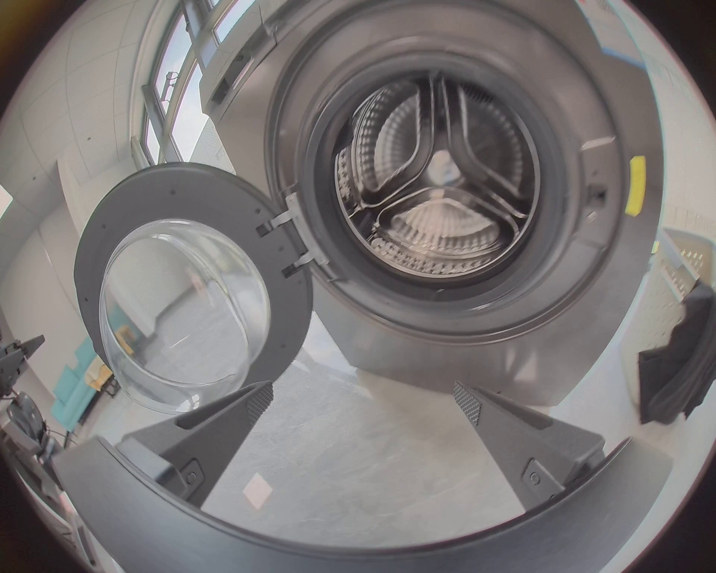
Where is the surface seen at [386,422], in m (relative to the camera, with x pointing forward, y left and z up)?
(0.440, -0.073, -0.356)

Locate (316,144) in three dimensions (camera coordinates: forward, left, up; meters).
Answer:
(0.205, 0.053, 0.176)

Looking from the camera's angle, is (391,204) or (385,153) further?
(391,204)

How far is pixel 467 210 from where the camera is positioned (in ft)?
1.360

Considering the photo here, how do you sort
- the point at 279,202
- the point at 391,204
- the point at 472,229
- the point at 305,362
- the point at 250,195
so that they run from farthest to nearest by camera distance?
1. the point at 305,362
2. the point at 391,204
3. the point at 472,229
4. the point at 279,202
5. the point at 250,195

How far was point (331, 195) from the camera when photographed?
0.300 meters

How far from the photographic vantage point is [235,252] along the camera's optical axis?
0.855ft

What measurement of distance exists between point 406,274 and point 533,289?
0.684 ft

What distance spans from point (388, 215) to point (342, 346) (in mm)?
393

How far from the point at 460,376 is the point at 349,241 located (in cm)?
35.2

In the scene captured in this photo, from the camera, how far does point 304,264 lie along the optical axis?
0.324 metres

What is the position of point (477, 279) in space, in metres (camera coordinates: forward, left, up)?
(0.269, -0.182, 0.010)

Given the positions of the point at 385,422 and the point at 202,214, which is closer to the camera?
the point at 202,214

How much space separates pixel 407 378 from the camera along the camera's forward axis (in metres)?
0.465

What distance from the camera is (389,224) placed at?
1.805 feet

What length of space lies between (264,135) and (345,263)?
0.237 metres

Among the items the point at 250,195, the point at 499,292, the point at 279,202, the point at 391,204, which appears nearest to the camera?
the point at 499,292

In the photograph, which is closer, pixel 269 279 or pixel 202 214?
pixel 202 214

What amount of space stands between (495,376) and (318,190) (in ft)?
1.473

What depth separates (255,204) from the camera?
0.252m

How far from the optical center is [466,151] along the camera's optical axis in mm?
330

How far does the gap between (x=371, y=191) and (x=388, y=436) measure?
655 millimetres

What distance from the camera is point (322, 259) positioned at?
0.342 meters
